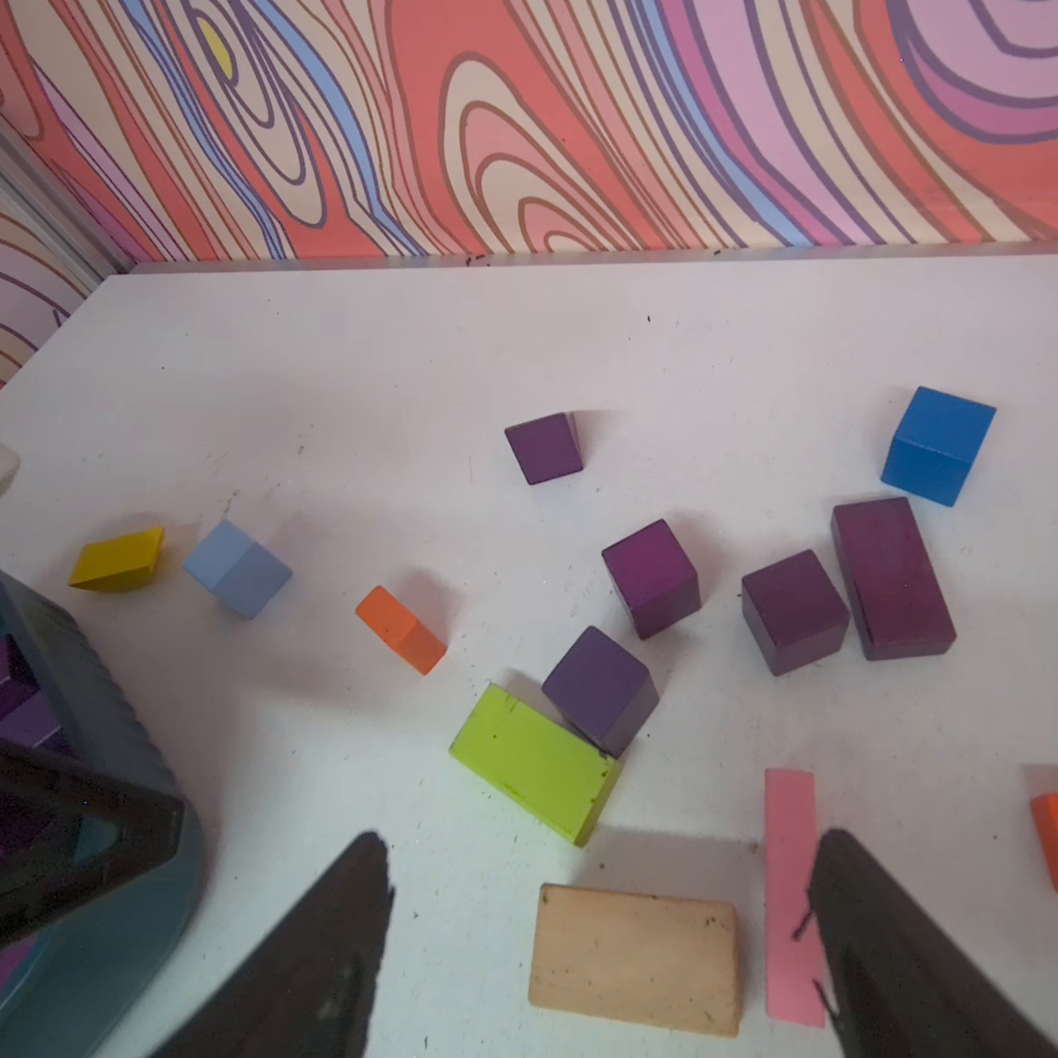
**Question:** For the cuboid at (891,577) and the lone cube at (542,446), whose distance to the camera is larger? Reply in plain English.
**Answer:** Comparing the lone cube at (542,446) and the cuboid at (891,577), the more distant object is the lone cube.

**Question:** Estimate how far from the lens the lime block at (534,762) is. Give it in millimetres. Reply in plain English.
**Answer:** The lime block at (534,762) lies at roughly 223 mm from the camera.

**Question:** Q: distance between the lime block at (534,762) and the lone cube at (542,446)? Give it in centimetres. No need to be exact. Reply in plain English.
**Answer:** distance from the lime block at (534,762) to the lone cube at (542,446) is roughly 14 cm

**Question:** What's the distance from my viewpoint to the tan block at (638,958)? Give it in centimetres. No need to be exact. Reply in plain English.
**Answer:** In this image, the depth of the tan block at (638,958) is roughly 17 cm.

